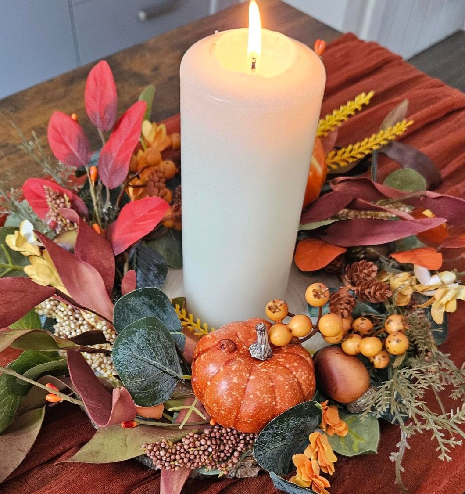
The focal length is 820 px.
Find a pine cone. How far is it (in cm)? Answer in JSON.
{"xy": [373, 290], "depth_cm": 46.2}
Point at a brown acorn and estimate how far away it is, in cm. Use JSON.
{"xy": [340, 375], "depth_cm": 44.1}
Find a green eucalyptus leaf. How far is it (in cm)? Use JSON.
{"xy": [123, 442], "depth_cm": 42.8}
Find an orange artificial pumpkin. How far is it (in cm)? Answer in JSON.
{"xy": [249, 376], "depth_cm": 41.4}
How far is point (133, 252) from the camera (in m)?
0.500
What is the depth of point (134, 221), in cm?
46.5
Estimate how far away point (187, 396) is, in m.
0.450
